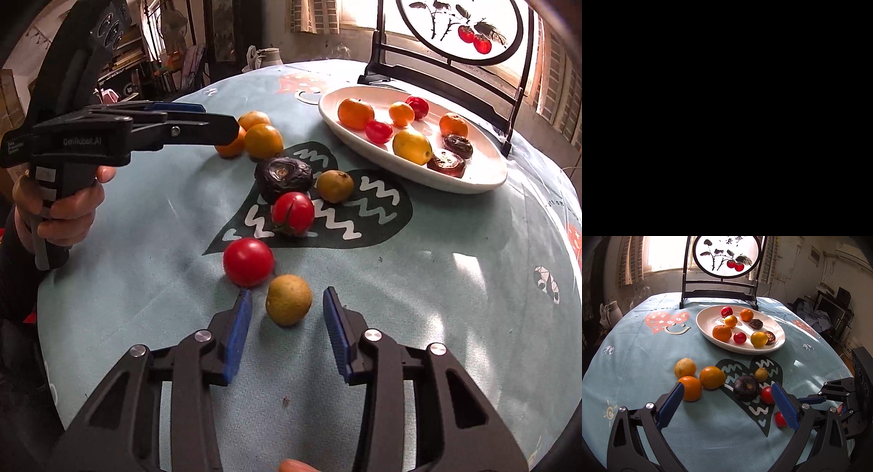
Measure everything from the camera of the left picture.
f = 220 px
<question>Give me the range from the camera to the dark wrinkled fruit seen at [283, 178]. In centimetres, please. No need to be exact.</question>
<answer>roughly 17 cm</answer>
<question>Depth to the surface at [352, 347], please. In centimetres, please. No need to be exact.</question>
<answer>roughly 7 cm</answer>
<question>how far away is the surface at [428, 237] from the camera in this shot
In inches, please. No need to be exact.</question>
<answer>roughly 6 in</answer>
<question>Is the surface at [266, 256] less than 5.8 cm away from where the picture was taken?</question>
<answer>no</answer>
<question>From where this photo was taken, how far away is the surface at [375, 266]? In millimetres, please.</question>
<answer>roughly 142 mm</answer>
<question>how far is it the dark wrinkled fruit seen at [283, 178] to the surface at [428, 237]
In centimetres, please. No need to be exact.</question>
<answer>roughly 12 cm</answer>
